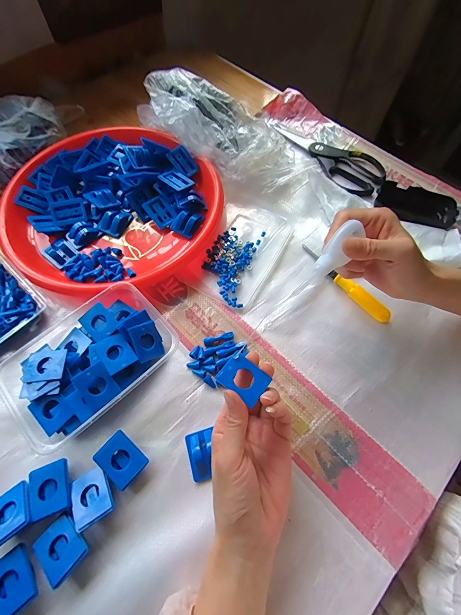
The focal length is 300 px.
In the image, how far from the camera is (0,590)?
0.863 feet

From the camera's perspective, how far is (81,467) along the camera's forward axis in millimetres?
311

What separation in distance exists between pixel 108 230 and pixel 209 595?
1.342 feet

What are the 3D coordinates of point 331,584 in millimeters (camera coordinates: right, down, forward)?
(90, 242, 270)

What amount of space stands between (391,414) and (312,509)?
5.10 inches

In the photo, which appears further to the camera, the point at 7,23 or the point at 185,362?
the point at 7,23

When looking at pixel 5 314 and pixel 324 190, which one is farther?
pixel 324 190

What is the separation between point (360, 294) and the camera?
376mm

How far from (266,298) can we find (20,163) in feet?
1.401

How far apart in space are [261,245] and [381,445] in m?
0.279

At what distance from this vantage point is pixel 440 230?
41.6 centimetres

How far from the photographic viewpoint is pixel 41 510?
0.285 metres

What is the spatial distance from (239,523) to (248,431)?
0.072 m

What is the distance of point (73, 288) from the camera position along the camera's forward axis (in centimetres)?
36.5

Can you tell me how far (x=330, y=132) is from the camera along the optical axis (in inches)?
20.74

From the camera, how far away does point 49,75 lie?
0.557 meters

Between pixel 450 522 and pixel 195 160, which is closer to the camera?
pixel 450 522

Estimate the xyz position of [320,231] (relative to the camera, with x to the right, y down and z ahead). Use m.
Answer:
(0.132, -0.112, 0.431)

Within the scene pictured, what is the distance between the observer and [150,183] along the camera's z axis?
1.422 feet

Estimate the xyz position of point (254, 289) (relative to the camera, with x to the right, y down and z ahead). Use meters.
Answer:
(0.032, -0.025, 0.396)

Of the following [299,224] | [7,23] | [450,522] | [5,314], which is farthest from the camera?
[7,23]

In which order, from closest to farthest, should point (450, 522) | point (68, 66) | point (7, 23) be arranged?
point (450, 522) < point (7, 23) < point (68, 66)

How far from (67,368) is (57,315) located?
98 mm
